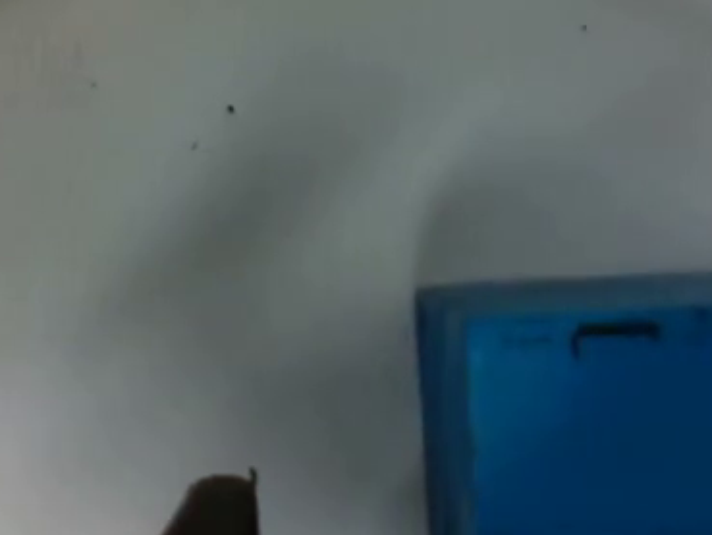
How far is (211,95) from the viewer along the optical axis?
0.493ft

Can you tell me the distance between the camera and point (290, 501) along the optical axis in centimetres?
15.2

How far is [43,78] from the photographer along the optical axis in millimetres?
149

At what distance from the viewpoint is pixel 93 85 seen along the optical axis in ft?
0.49

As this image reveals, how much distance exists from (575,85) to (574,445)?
63mm

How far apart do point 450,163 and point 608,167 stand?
0.067ft

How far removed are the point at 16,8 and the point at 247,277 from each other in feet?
0.15

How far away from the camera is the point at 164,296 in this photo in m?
0.15

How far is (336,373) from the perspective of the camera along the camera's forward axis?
152mm

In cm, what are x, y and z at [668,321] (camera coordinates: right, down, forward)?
(2.7, 0.5, 10.4)

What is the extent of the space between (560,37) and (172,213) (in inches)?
2.16

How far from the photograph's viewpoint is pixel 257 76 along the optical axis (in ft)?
0.49

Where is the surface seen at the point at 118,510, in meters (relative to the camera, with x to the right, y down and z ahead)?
(-0.030, 0.031, 0.151)

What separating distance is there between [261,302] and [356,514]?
0.03 m

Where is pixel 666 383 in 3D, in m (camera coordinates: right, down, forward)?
(0.027, 0.010, 0.104)

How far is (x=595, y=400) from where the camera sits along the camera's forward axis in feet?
0.34

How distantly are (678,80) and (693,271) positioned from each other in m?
0.03

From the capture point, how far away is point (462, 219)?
0.15 m
